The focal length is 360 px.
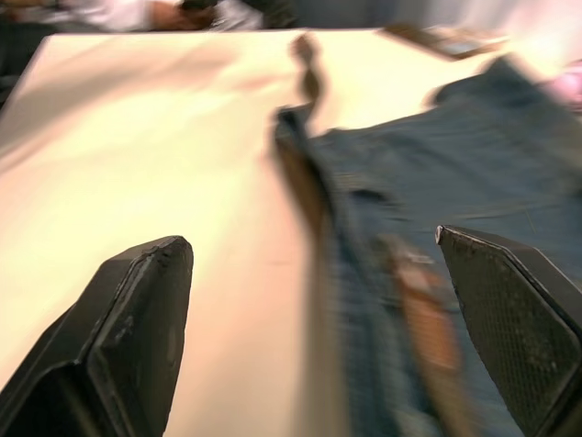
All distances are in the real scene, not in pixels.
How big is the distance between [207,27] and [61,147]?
58.5 cm

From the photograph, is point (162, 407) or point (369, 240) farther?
point (369, 240)

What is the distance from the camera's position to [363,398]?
0.148 metres

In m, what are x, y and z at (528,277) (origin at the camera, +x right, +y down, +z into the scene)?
(0.044, 0.011, 0.066)

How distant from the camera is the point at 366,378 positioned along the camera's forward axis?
6.04 inches

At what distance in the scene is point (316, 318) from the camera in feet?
0.619

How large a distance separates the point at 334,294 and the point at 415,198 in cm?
10.7

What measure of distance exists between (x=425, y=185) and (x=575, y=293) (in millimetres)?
215

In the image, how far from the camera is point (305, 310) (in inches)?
7.51

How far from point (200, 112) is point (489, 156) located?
0.275 m

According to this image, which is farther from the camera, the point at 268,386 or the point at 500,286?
the point at 268,386

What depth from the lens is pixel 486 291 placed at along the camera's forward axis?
0.078 m

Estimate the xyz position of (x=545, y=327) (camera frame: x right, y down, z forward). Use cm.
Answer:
(4.3, 1.8, 6.1)

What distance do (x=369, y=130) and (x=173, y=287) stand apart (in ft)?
0.943

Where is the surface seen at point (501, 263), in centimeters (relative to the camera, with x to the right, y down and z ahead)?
(4.3, 0.9, 7.2)

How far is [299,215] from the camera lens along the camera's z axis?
0.246m

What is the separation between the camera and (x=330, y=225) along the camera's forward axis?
22.5cm

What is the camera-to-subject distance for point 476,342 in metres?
0.082

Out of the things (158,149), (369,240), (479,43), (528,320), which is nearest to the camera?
(528,320)

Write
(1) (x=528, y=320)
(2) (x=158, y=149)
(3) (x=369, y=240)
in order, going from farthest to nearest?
(2) (x=158, y=149)
(3) (x=369, y=240)
(1) (x=528, y=320)

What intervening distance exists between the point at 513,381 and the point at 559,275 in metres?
0.022

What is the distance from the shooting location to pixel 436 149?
30.8cm

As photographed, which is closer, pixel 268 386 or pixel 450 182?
pixel 268 386
